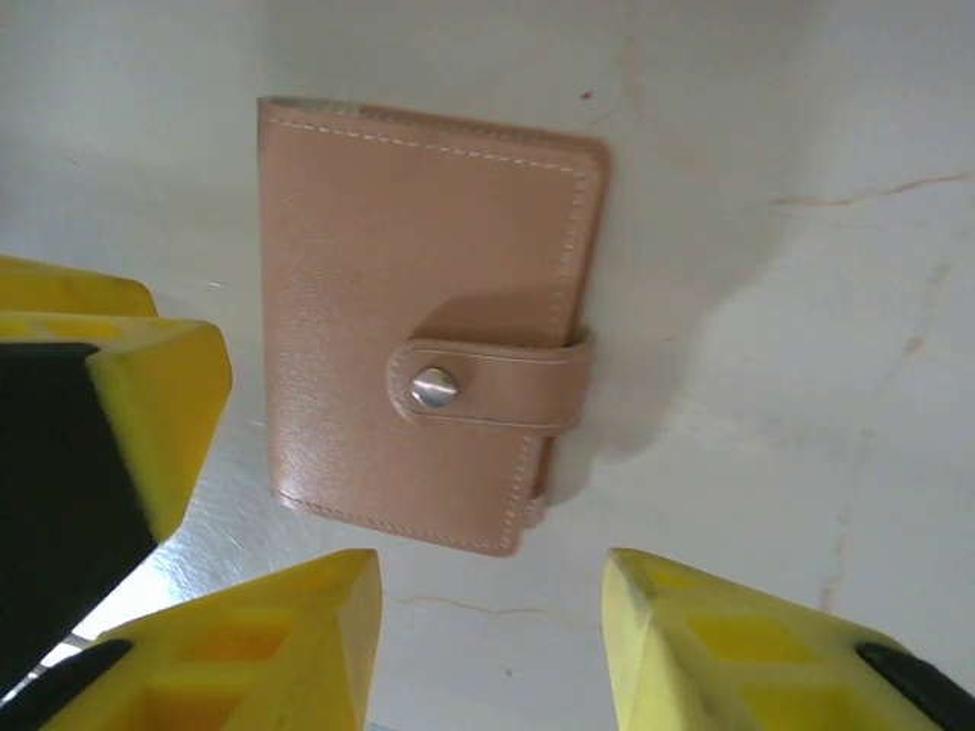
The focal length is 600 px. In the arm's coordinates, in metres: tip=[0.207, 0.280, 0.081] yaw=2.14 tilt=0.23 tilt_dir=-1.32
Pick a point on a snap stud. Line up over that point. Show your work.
Snap stud: at (436, 387)
Going straight down, the gripper lands at: (538, 437)
Offset right in the picture ≈ -0.022 m
Offset up in the picture ≈ 0.012 m
Picture right, in the arm's axes = (cos(yaw), sin(yaw)) = (cos(2.14), sin(2.14)) = (-0.539, 0.842)
Picture up, in the arm's axes = (-sin(yaw), cos(yaw)) = (-0.842, -0.539)
Move = offset right * picture right + offset up * picture up = -0.022 * (-0.539, 0.842) + 0.012 * (-0.842, -0.539) = (0.002, -0.025) m
New position = tip + move = (0.207, 0.280) + (0.002, -0.025) = (0.209, 0.255) m
Length of the move = sqrt(0.002^2 + (-0.025)^2) = 0.025 m
Lined up before moving (within 0.02 m)? 0.025 >= 0.02, so no
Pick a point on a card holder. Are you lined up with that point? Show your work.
Card holder: at (419, 305)
Going straight down, the gripper lands at: (538, 437)
Offset right in the picture ≈ -0.027 m
Offset up in the picture ≈ 0.029 m
Picture right, in the arm's axes = (cos(yaw), sin(yaw)) = (cos(2.14), sin(2.14)) = (-0.539, 0.842)
Picture up, in the arm's axes = (-sin(yaw), cos(yaw)) = (-0.842, -0.539)
Move = offset right * picture right + offset up * picture up = -0.027 * (-0.539, 0.842) + 0.029 * (-0.842, -0.539) = (-0.010, -0.038) m
New position = tip + move = (0.207, 0.280) + (-0.010, -0.038) = (0.197, 0.242) m
Length of the move = sqrt((-0.010)^2 + (-0.038)^2) = 0.039 m
Lined up (within 0.02 m)? 0.039 >= 0.02, so no
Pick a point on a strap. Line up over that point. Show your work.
Strap: at (488, 381)
Going straight down, the gripper lands at: (538, 437)
Offset right in the picture ≈ -0.011 m
Offset up in the picture ≈ 0.014 m
Picture right, in the arm's axes = (cos(yaw), sin(yaw)) = (cos(2.14), sin(2.14)) = (-0.539, 0.842)
Picture up, in the arm's axes = (-sin(yaw), cos(yaw)) = (-0.842, -0.539)
Move = offset right * picture right + offset up * picture up = -0.011 * (-0.539, 0.842) + 0.014 * (-0.842, -0.539) = (-0.006, -0.017) m
New position = tip + move = (0.207, 0.280) + (-0.006, -0.017) = (0.201, 0.263) m
Length of the move = sqrt((-0.006)^2 + (-0.017)^2) = 0.018 m
Lined up before moving (within 0.02 m)? 0.018 < 0.02, so yes
